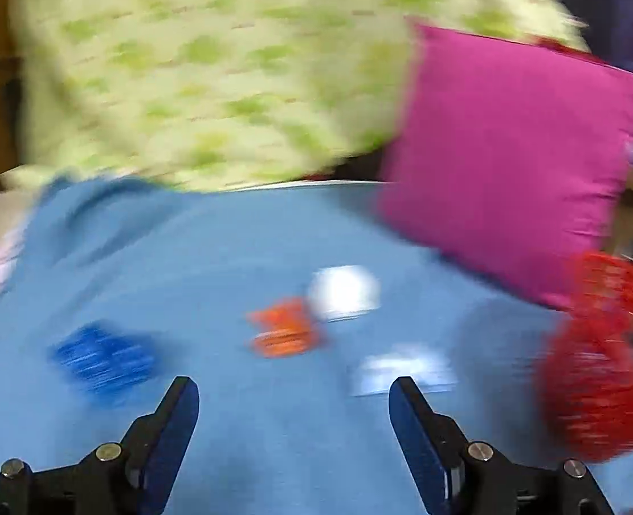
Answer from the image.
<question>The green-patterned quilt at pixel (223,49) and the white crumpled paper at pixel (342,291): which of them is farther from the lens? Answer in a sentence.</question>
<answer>The green-patterned quilt is farther.</answer>
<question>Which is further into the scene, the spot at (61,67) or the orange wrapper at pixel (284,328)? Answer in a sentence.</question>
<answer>The spot at (61,67) lies farther out.</answer>
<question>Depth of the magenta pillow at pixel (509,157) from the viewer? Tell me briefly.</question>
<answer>About 39 centimetres.</answer>
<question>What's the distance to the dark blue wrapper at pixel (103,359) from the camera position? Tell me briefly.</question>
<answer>Around 27 centimetres.</answer>
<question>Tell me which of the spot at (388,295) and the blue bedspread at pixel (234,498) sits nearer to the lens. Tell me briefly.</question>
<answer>The blue bedspread at pixel (234,498).</answer>
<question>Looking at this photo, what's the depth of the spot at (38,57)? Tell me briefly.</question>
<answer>Somewhere near 63 centimetres.</answer>
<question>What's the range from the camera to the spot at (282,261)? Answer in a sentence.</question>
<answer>I'd say 50 centimetres.</answer>
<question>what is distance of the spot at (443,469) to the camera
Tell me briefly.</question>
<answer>Maybe 7 centimetres.</answer>
